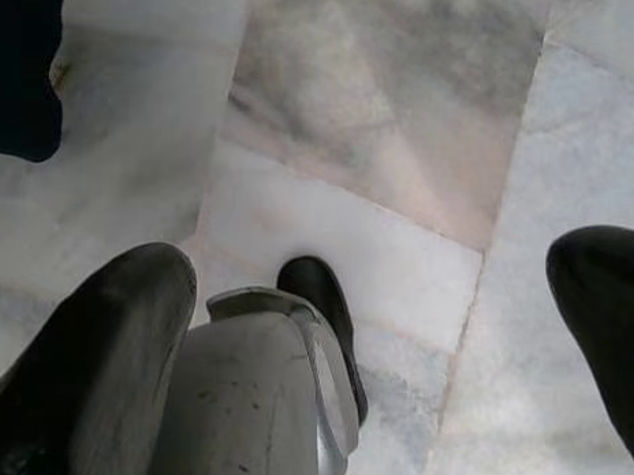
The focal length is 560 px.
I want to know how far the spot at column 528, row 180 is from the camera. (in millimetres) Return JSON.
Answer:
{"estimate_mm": 576}
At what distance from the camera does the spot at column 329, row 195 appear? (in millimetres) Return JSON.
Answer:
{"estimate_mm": 580}
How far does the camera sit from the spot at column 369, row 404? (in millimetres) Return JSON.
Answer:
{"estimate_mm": 588}
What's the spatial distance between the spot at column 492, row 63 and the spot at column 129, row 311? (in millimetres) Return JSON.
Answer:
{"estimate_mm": 576}
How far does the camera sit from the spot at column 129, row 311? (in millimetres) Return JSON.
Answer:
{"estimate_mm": 70}
